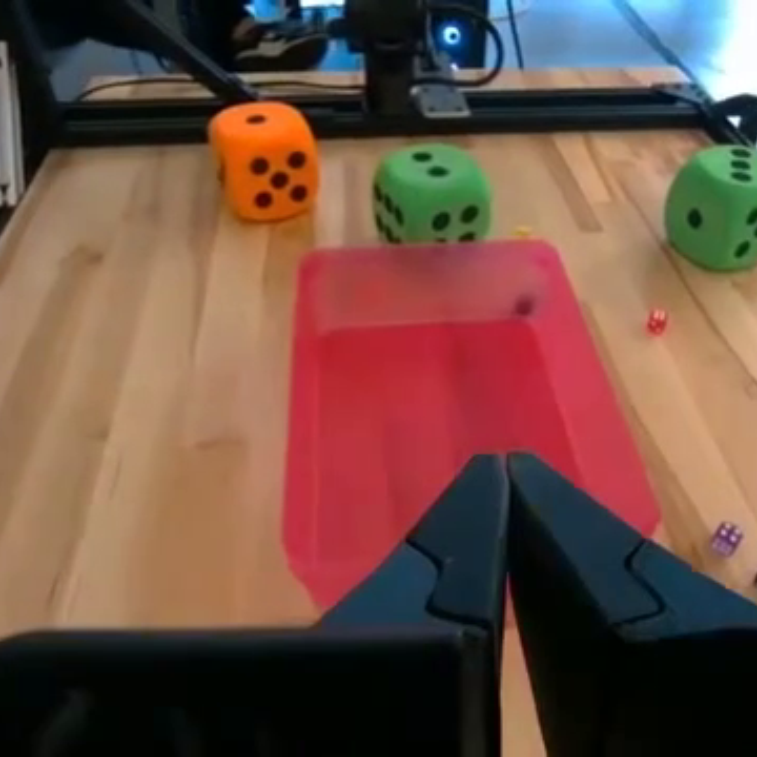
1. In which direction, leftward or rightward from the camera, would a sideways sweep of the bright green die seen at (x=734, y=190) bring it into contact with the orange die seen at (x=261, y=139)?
Leftward.
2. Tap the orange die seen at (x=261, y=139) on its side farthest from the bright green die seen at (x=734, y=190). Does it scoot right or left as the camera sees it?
Right.
